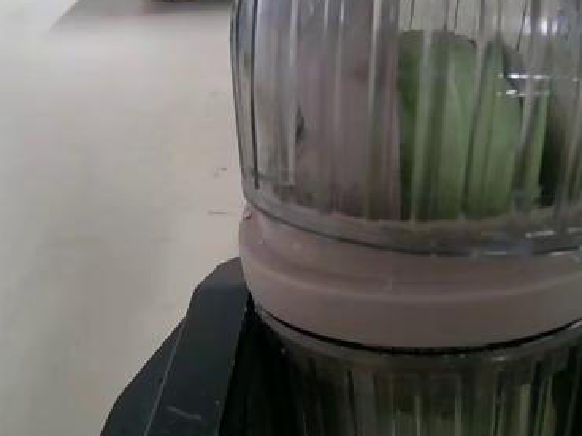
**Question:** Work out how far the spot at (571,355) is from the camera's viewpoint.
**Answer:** 0.062m.

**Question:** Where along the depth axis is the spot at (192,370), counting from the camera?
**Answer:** 0.064m.

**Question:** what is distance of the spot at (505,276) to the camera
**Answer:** 0.055m.

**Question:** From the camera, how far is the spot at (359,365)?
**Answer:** 0.061m.

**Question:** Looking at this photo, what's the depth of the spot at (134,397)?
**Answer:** 0.064m.

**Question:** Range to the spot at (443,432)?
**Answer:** 0.063m.

